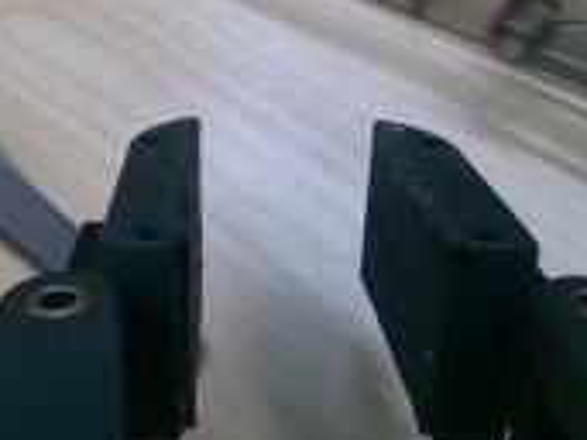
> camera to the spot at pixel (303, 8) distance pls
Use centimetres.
15.8 centimetres
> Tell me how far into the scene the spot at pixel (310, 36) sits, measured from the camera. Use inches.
6.1 inches
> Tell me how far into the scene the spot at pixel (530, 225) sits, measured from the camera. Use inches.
5.1 inches
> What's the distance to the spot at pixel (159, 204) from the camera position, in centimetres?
7.8 centimetres
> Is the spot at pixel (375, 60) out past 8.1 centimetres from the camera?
yes
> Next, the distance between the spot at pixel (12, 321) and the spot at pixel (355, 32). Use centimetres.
10.8 centimetres
